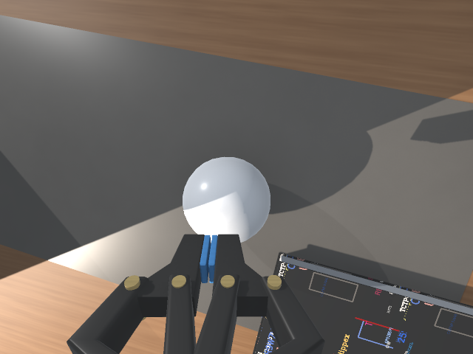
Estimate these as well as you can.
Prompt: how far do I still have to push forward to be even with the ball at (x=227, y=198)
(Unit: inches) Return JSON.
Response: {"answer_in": 1.1}

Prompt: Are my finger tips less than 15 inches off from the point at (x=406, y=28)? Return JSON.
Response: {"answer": true}

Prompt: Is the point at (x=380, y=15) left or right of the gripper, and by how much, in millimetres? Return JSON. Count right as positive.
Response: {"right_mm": 106}

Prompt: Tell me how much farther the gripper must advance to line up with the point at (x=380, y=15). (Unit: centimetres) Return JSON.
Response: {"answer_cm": 10.4}

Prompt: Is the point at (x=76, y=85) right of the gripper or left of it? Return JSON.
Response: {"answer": "left"}

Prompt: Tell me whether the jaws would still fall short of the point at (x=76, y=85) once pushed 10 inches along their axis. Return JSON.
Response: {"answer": false}

